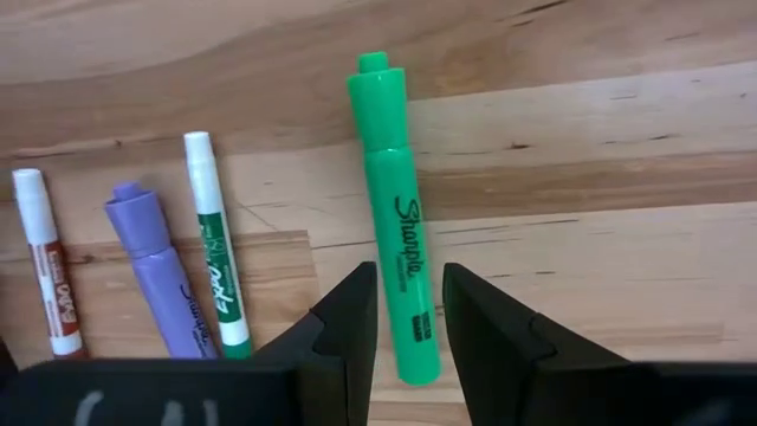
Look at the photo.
how far away is the green label @ (214, 253) from the red label @ (47, 278)
Roughly is fine. Reply in plain English.
=> Around 9 centimeters.
Kindly provide the distance between the purple marker @ (160, 272) and the green marker @ (396, 225). Roughly is fine. Reply in plain English.
=> Straight line: 10 centimeters.
Is the green marker @ (396, 225) nearer the camera than the purple marker @ (160, 272), or is it the reverse? Reply in plain English.
=> That's the green marker.
What's the camera depth reading for the red label @ (47, 278)? Roughly is fine. Reply in plain English.
=> It's about 17 centimeters away.
